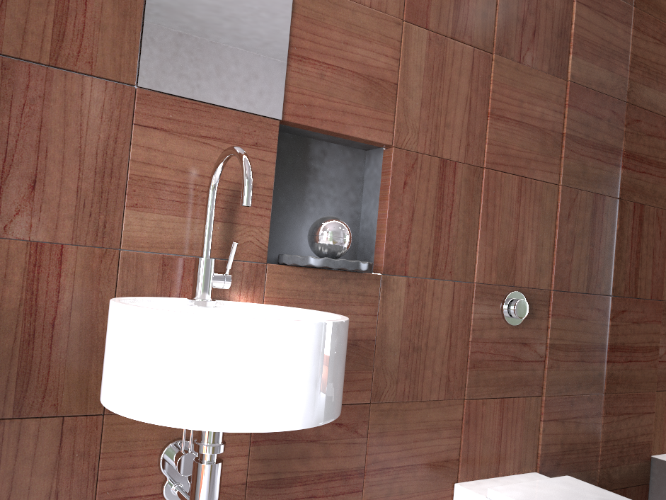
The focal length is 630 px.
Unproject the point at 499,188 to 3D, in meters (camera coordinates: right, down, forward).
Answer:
(0.47, -0.17, 1.76)

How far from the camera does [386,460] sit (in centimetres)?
156

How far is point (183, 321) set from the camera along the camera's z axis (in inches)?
35.9

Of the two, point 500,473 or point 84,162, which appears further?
point 500,473

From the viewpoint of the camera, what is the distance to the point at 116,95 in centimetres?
120

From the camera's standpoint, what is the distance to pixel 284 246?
60.4 inches

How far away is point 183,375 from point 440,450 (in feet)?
3.19

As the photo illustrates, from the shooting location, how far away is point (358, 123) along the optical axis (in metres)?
1.51

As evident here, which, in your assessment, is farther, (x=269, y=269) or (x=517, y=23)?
(x=517, y=23)

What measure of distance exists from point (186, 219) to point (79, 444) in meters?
0.47

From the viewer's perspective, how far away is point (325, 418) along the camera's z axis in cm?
101

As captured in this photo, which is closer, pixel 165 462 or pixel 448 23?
pixel 165 462

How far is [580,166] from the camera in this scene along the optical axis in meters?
1.94

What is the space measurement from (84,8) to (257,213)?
513mm

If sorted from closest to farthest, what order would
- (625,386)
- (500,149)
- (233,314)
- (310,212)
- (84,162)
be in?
(84,162)
(233,314)
(310,212)
(500,149)
(625,386)

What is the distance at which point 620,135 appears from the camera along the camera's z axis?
2041 millimetres

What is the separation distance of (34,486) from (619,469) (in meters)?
1.68

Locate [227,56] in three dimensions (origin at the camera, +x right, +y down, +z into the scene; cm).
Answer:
(-22, -40, 132)

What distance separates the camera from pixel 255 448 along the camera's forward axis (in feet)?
4.50

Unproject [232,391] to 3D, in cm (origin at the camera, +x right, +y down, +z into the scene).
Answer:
(-15, 21, 91)

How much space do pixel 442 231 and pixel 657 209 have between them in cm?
77

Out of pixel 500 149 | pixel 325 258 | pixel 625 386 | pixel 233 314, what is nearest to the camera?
pixel 233 314

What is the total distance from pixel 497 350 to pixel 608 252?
1.86 ft
